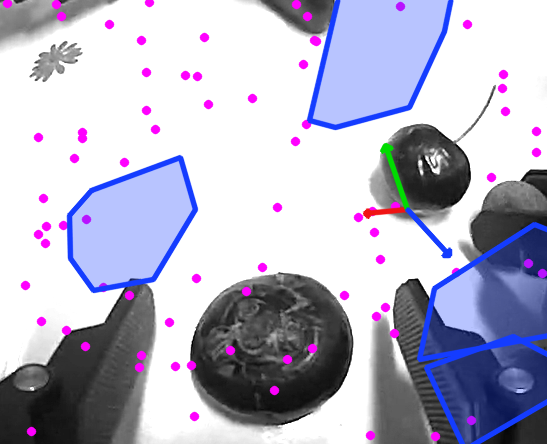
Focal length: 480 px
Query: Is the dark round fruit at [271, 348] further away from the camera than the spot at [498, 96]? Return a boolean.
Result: false
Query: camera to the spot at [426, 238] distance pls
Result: roughly 0.154 m
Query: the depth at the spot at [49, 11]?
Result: roughly 0.210 m
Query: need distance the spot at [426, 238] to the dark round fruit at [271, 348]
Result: roughly 0.072 m
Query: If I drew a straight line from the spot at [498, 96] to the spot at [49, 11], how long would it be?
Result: roughly 0.217 m
